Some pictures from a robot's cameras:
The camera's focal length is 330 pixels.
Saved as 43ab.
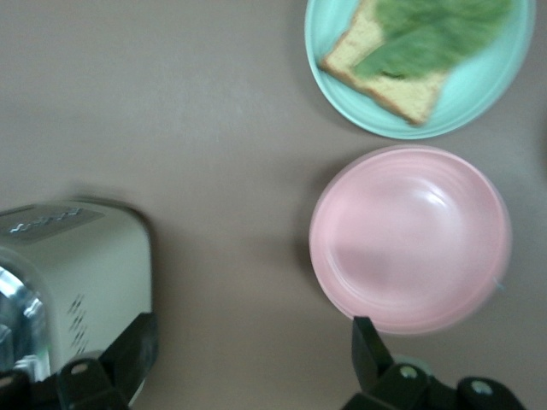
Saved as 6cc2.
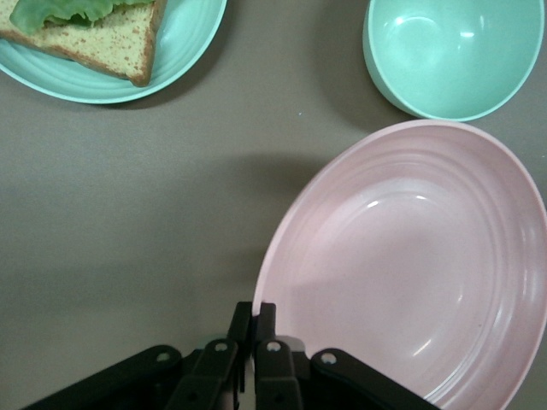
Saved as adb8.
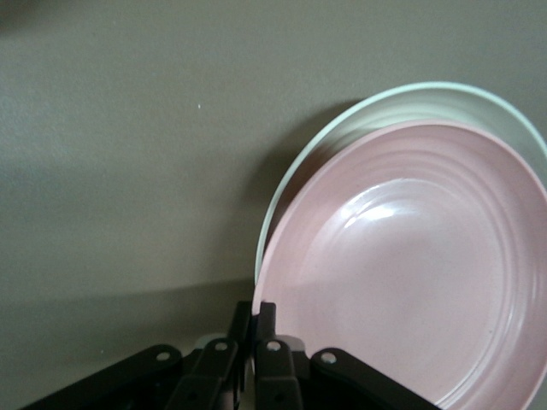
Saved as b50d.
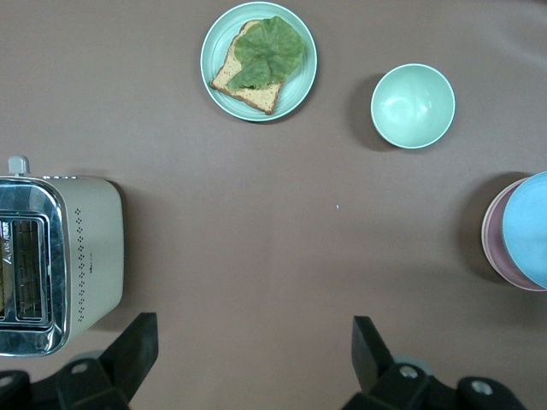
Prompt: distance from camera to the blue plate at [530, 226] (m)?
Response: 0.527 m

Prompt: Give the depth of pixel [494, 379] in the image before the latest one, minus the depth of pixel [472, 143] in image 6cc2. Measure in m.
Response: 0.026 m

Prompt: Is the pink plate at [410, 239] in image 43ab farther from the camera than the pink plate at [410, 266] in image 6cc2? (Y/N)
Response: Y

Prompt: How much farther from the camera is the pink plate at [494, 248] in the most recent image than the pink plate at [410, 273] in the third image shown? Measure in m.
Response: 0.372 m

